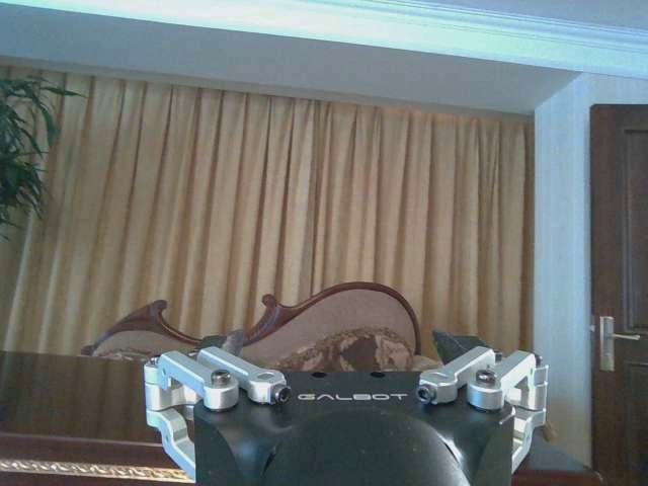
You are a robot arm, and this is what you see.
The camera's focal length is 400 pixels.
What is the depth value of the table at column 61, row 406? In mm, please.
554 mm

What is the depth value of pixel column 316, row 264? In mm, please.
2648 mm

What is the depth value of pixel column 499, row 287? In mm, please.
2740 mm

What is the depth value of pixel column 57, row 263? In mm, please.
2527 mm

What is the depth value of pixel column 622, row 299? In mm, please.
1765 mm

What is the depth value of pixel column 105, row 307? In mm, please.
2528 mm

